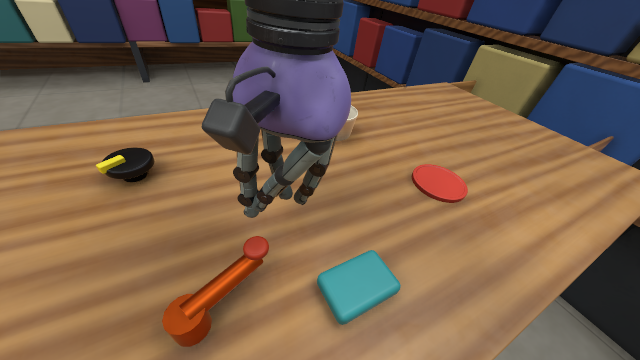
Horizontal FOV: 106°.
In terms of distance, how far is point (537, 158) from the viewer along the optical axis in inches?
23.74

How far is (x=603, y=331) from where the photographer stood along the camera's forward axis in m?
1.090

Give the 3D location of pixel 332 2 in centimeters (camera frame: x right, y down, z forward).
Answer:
(0.7, -9.9, 13.5)

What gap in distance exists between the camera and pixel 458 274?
0.334m

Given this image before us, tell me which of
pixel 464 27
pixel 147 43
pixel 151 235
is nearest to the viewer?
pixel 151 235

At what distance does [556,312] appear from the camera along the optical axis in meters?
1.138

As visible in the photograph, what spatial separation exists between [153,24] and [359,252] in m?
2.919

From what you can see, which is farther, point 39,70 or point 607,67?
point 39,70

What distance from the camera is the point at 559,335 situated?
1061 millimetres

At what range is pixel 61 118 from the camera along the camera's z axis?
1.860 m

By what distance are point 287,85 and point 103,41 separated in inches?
116.25

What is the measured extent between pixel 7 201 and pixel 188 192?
23.2cm

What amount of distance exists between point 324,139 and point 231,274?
0.582ft

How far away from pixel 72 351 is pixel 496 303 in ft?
1.516

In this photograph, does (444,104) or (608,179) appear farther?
(444,104)

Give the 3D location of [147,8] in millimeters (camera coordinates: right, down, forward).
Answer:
(-1533, -1524, 2162)

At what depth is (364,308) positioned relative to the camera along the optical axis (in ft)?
0.878

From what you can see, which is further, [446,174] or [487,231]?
[446,174]

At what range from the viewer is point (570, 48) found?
2.903ft

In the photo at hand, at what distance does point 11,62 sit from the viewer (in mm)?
2247

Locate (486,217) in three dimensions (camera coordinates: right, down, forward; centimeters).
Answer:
(29.0, 6.5, 42.5)

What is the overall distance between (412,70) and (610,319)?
1510mm

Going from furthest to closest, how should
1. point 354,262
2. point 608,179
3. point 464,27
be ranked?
point 464,27
point 608,179
point 354,262
